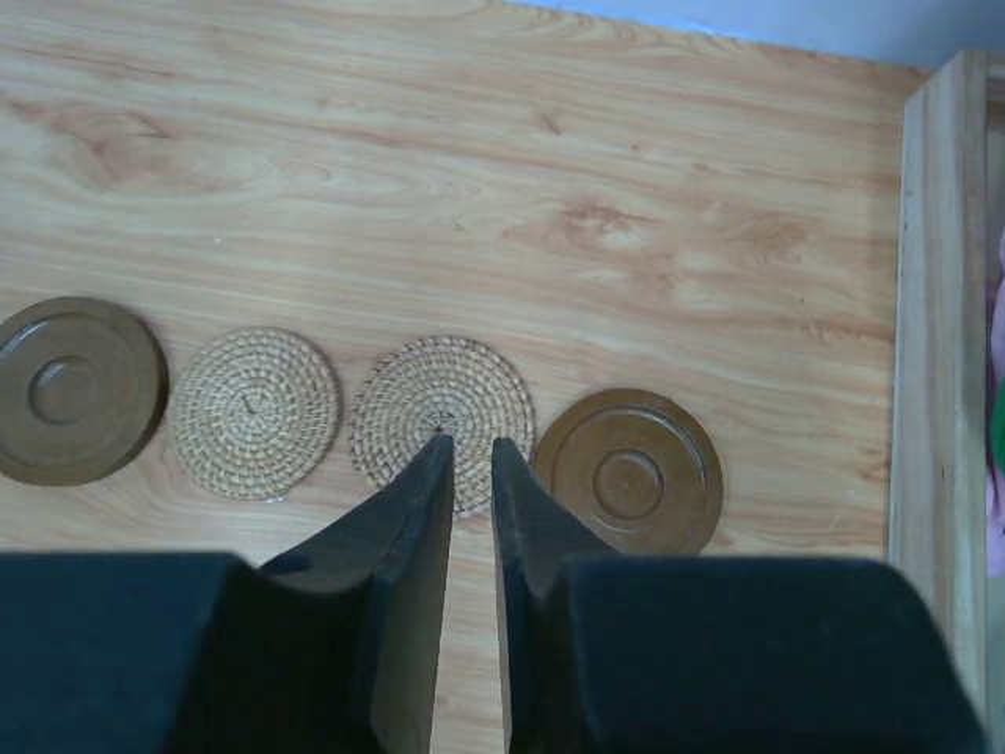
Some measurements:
Query: For my lab report, what is the width of the tan woven coaster near (x=253, y=409), in centimeters?
Result: 9.9 cm
